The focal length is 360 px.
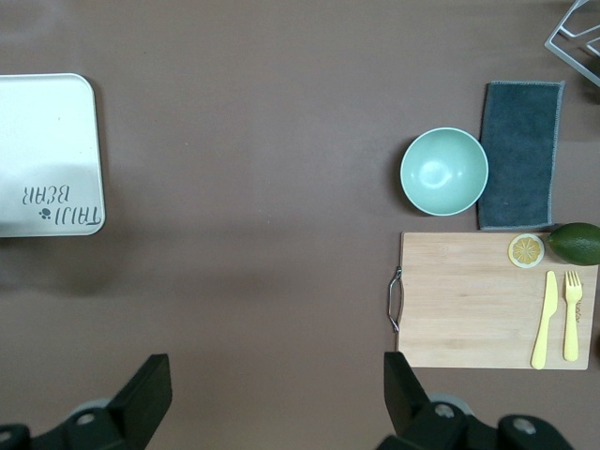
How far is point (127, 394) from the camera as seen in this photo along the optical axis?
0.117 m

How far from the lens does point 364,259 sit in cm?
61.7

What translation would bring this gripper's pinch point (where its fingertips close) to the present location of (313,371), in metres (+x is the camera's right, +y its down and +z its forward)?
(0.031, 0.198, 0.479)

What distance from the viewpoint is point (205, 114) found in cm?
59.4

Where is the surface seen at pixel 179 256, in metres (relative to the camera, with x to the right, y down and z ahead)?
(-0.211, 0.051, 0.623)

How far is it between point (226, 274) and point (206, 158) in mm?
198

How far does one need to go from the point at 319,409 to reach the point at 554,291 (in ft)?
1.492

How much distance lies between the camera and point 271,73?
23.00 inches

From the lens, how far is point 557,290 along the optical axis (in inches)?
23.87

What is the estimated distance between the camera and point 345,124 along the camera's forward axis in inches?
23.28

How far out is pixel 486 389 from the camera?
0.635 m

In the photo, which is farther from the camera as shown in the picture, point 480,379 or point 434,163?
point 480,379

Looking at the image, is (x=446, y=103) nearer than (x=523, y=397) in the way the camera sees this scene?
Yes

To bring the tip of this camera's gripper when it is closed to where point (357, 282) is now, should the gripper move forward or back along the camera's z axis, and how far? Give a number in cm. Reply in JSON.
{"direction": "forward", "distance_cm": 45.9}

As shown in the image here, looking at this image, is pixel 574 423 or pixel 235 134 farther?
pixel 574 423

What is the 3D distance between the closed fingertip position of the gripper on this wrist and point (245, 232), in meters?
0.463

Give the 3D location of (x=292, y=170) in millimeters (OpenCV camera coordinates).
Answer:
(-15, -93, 602)

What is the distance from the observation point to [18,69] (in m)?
0.592

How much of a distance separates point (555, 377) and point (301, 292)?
47.0cm

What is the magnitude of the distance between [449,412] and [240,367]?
598 millimetres

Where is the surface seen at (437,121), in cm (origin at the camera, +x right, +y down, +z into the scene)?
(22.0, -17.1, 58.8)

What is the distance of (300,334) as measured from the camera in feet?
2.083

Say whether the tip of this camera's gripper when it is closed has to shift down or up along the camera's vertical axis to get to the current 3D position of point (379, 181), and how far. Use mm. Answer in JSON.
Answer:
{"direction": "up", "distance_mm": 135}

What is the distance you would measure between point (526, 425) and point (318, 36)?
23.61 inches

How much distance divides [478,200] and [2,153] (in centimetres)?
80.4
